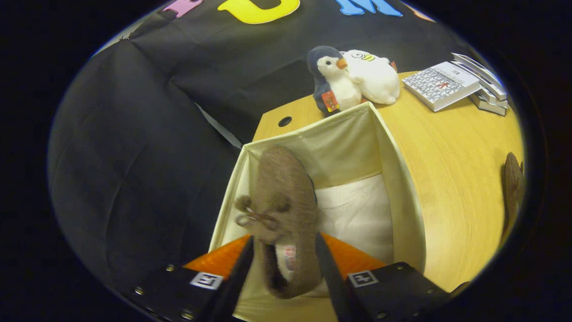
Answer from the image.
From the camera's point of view, which is nearer: the spot at pixel (359, 259) or the spot at pixel (412, 124)?
Answer:
Closer: the spot at pixel (359, 259)
Figure out whether the spot at pixel (246, 116) or the spot at pixel (240, 180) is nearer the camera.
Answer:
That would be the spot at pixel (240, 180).
Camera-to-spot at pixel (344, 160) range?
Answer:
Roughly 238mm from the viewpoint.
Depth to the spot at pixel (153, 163), please.
Answer:
Its depth is about 524mm.
For this image, determine the depth of the spot at pixel (237, 215).
Answer:
Roughly 200mm from the viewpoint.
The spot at pixel (240, 180) and the spot at pixel (153, 163): distance?
Answer:
Best guess: 582mm.
